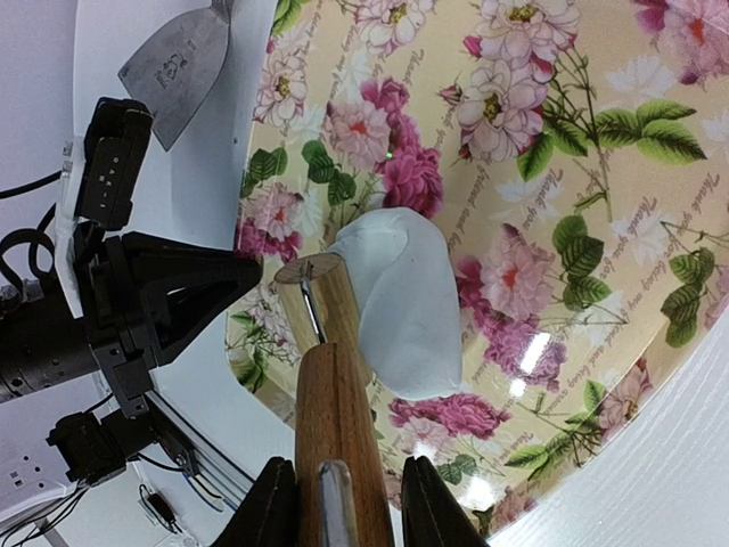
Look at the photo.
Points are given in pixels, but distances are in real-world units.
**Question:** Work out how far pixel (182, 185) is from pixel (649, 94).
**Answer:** 275 millimeters

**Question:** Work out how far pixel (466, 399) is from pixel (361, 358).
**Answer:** 60 millimeters

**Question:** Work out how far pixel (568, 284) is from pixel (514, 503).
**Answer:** 126 millimeters

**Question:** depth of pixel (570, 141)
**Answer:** 118 millimeters

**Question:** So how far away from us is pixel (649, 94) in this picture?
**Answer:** 95 millimeters

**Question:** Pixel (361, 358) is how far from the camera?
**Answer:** 157 millimeters

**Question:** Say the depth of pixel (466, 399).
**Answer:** 177 millimeters

